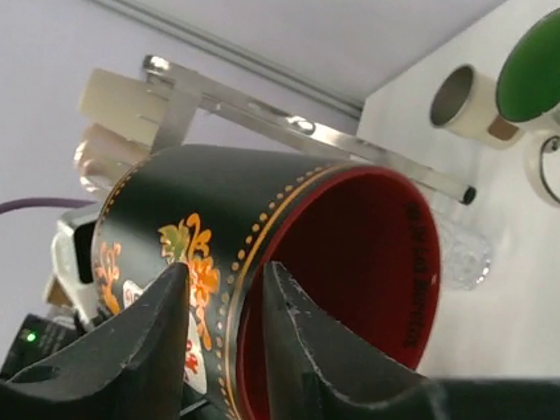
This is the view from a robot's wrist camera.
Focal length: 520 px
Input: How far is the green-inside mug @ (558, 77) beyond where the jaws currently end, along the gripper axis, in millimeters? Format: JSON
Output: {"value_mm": 284}
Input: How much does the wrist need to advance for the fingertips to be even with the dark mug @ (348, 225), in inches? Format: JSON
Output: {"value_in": 1.7}
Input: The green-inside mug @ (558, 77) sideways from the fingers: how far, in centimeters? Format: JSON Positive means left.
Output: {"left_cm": -28.2}
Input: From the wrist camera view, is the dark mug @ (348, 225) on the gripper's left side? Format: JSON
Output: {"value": false}
